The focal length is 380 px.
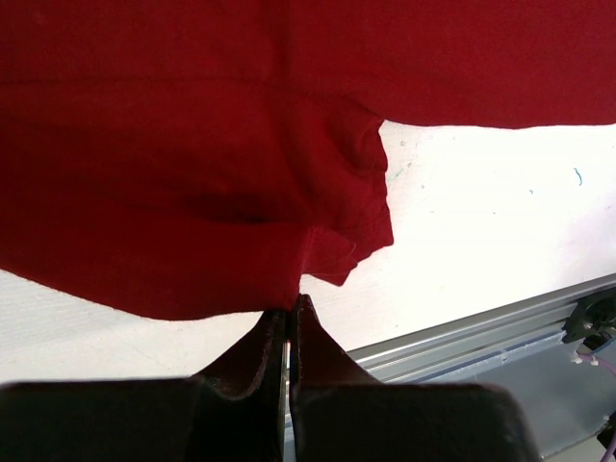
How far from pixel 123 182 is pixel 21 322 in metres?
0.091

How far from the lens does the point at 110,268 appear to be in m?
0.162

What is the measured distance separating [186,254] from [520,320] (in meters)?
0.351

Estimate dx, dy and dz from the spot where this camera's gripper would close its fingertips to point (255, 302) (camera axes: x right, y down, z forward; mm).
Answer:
(-18, 7, 22)

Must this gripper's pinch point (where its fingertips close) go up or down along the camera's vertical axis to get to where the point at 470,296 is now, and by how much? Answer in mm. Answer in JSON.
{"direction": "down", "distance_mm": 29}

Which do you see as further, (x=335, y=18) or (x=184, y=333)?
(x=184, y=333)

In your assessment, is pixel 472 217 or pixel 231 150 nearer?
pixel 231 150

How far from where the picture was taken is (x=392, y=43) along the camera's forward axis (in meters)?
0.159

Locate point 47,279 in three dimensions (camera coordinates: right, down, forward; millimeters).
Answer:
(-114, 19, 159)

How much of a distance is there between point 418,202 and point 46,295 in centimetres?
20.5

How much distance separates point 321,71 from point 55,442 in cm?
15.4

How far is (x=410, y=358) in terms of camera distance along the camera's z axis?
1.112ft

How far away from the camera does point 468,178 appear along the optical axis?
235mm

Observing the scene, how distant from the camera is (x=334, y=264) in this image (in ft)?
0.733

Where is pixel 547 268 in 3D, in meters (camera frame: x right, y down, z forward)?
(0.214, 0.031, 0.341)

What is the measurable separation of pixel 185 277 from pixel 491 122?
0.184 metres

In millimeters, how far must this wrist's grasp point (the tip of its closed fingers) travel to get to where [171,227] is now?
68

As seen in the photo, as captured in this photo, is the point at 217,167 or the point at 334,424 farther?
the point at 217,167

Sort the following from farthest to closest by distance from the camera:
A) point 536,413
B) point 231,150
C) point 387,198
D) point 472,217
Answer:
point 536,413 → point 472,217 → point 387,198 → point 231,150

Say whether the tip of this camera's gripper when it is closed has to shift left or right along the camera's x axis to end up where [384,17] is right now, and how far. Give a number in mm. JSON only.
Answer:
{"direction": "right", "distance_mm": 37}

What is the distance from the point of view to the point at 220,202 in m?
0.181

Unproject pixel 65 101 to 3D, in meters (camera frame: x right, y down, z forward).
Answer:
(-0.091, -0.049, 0.136)

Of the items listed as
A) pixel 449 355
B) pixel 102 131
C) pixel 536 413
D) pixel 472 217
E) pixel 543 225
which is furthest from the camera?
pixel 536 413

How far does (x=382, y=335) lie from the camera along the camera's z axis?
0.993 feet

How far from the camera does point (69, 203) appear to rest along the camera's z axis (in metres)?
0.154

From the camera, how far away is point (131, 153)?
15.4 cm

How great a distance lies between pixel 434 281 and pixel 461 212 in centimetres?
6.2
